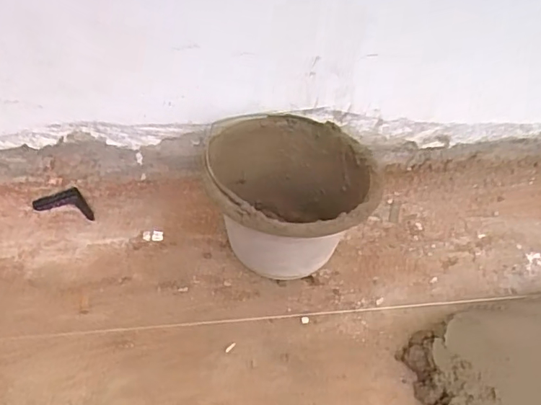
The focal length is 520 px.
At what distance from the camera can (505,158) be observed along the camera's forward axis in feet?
3.620

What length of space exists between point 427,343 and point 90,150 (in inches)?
25.98

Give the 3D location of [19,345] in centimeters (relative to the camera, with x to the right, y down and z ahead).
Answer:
(-32.5, 18.6, 67.8)

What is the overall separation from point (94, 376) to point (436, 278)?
21.07 inches

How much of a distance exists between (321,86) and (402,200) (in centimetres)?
27.8

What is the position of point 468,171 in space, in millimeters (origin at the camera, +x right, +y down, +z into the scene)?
(415, -66, 1097)

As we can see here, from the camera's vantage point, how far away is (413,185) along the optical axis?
3.463 ft

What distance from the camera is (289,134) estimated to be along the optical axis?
2.816 feet

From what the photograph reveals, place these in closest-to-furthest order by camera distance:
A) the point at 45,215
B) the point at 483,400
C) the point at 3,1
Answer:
1. the point at 483,400
2. the point at 3,1
3. the point at 45,215

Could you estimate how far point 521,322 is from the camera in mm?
740

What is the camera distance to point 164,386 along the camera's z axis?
0.681 metres

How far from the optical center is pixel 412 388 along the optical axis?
0.692 m

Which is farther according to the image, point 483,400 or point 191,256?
point 191,256

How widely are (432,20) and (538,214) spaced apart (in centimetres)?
43.7

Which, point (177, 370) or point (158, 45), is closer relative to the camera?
point (177, 370)

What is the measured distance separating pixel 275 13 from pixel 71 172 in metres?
0.486

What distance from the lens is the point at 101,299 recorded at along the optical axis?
30.39 inches

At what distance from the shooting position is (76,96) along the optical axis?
2.889ft

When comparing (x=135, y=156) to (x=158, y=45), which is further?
(x=135, y=156)

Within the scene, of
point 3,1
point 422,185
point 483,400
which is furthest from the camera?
point 422,185

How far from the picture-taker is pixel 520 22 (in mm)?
934

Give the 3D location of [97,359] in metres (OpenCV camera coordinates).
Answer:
(-0.228, 0.206, 0.686)

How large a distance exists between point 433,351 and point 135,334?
400 millimetres
